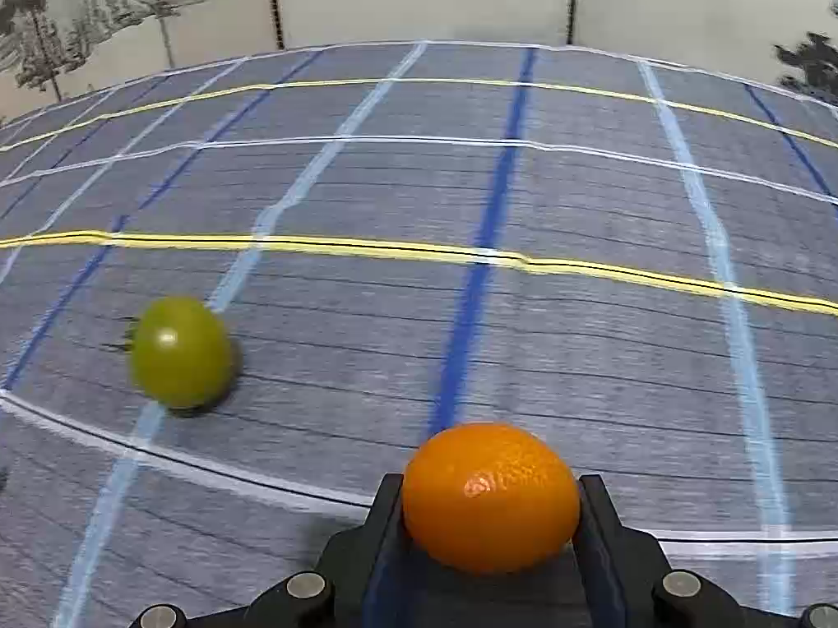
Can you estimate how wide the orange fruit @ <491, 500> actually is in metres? 0.037 meters wide.
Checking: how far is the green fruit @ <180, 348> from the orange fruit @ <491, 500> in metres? Somewhere around 0.106 meters.
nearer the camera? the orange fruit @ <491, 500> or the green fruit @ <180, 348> The orange fruit.
